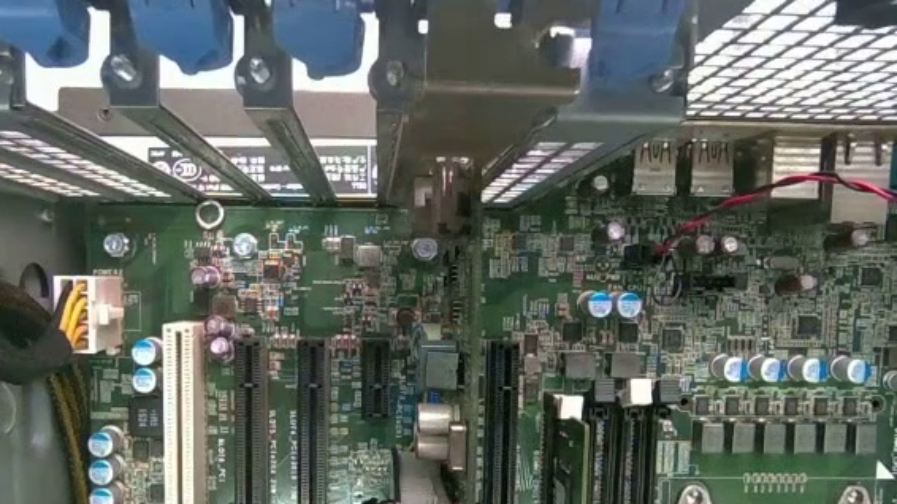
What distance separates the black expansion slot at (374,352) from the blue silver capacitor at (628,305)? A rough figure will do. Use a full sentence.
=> The distance from the black expansion slot at (374,352) to the blue silver capacitor at (628,305) is 8 centimetres.
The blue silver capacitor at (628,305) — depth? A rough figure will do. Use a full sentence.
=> The distance from the camera to the blue silver capacitor at (628,305) is 20 centimetres.
